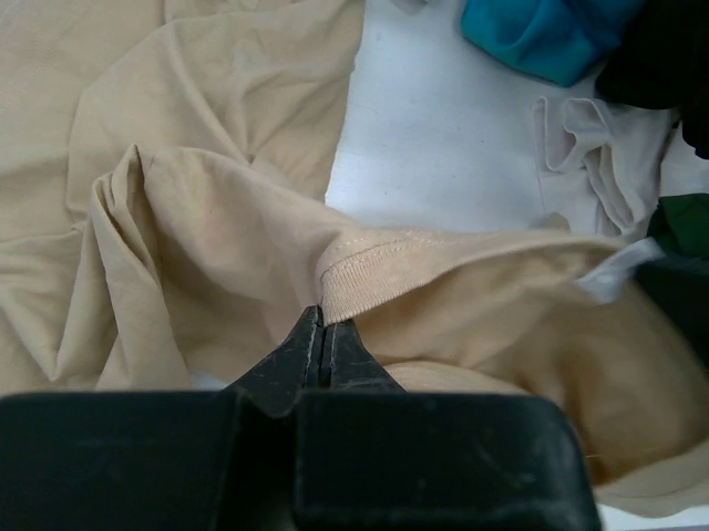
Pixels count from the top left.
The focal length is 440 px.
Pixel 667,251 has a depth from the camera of 0.25 m.
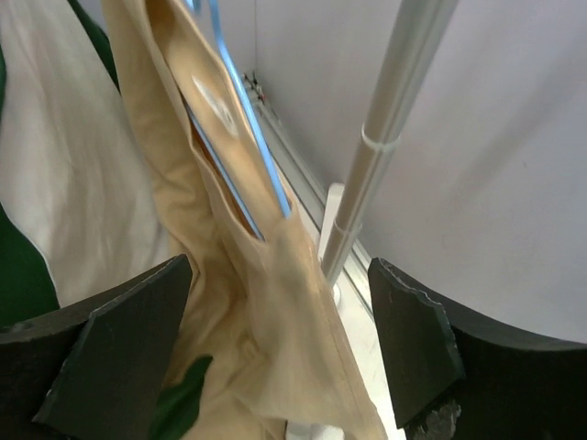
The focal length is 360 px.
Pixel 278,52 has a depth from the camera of 0.61 m.
